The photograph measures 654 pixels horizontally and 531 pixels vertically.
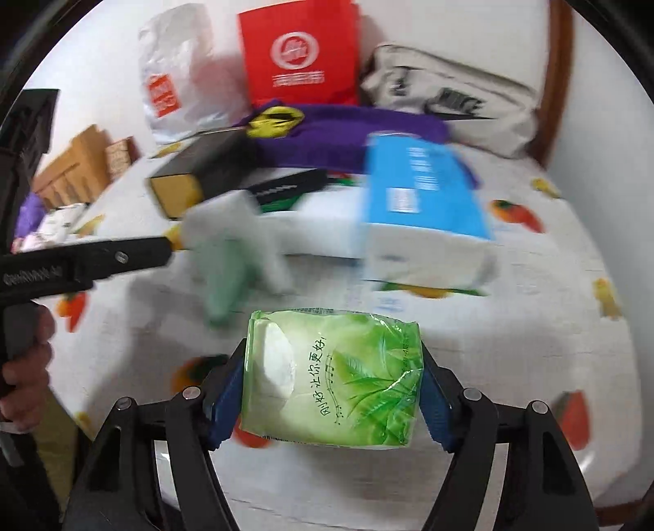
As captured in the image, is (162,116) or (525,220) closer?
(525,220)

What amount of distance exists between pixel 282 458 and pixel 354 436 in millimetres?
65

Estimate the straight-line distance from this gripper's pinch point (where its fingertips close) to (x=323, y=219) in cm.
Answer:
8.8

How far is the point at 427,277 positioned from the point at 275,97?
490 millimetres

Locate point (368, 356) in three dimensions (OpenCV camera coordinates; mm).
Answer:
(14, 31, 95)

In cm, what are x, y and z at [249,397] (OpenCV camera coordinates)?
(-3.3, 4.8, 8.8)

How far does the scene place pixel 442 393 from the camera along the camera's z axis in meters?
0.07

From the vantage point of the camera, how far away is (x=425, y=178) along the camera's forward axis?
0.575ft

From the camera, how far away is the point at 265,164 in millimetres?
305

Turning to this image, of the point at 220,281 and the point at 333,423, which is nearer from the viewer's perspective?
the point at 333,423

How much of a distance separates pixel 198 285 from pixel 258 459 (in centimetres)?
14.4

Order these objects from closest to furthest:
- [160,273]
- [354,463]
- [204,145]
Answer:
[354,463]
[160,273]
[204,145]

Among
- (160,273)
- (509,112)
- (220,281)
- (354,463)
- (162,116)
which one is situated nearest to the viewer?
(354,463)

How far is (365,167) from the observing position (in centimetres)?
27.9

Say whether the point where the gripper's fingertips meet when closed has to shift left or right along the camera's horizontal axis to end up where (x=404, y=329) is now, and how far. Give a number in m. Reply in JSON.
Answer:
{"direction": "right", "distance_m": 0.028}

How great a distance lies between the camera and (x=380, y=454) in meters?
0.11

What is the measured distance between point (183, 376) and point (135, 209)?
290 millimetres

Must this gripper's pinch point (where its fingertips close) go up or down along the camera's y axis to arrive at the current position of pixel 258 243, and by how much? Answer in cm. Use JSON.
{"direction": "up", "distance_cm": 6.1}

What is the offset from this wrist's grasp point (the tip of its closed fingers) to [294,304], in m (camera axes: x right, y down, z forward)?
(-0.029, -0.017, 0.049)

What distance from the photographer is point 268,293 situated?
18.5cm

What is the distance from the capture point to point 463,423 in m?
0.06

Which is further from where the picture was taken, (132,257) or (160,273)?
(160,273)

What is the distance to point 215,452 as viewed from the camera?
0.370 ft

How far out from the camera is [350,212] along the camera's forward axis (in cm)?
17.5

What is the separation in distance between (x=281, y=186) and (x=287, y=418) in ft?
0.60

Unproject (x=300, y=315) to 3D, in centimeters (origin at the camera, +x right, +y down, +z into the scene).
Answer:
(-1.3, 1.6, 10.3)

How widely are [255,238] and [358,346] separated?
0.11m
